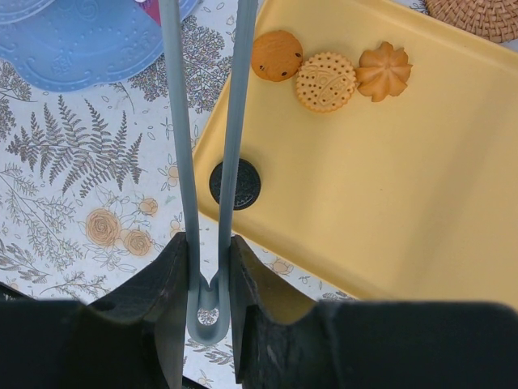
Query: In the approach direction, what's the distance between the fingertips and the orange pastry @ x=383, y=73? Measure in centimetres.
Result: 16.9cm
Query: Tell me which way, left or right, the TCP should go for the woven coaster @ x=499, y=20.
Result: Right
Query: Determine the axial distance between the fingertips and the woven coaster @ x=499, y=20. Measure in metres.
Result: 0.187m
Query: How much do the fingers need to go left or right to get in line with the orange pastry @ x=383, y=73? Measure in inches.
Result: 5.3in to the right
